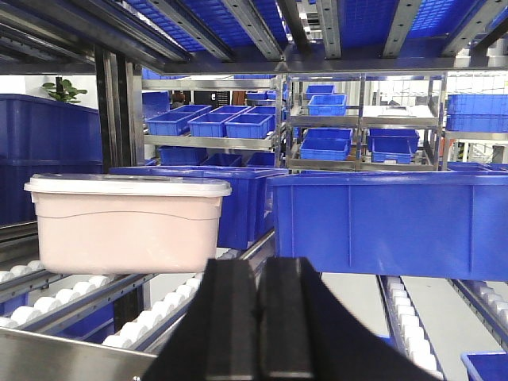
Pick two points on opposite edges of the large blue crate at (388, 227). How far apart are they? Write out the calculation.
Physical size: about 17.0 cm
Edges: (388, 173), (388, 274)
Size in pixels = 274 - 173 = 101 px
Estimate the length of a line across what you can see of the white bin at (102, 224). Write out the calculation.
Physical size: about 27.5 cm
Edges: (38, 224), (217, 224)
Size in pixels = 217 - 38 = 179 px
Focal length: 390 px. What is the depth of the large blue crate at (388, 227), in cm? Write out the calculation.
Depth = focal length * physical size / size in pixels = 390 * 17.0 / 101 = 65.6 cm
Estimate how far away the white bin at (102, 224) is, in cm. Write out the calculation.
Depth = focal length * physical size / size in pixels = 390 * 27.5 / 179 = 59.9 cm
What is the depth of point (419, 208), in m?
0.642
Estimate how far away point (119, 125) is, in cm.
107.4
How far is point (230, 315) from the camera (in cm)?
8.9
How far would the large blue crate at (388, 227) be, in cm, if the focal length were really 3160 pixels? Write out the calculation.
Depth = focal length * physical size / size in pixels = 3160 * 17.0 / 101 = 531.9 cm
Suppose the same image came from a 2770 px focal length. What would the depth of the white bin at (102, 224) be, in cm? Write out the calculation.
Depth = focal length * physical size / size in pixels = 2770 * 27.5 / 179 = 425.6 cm
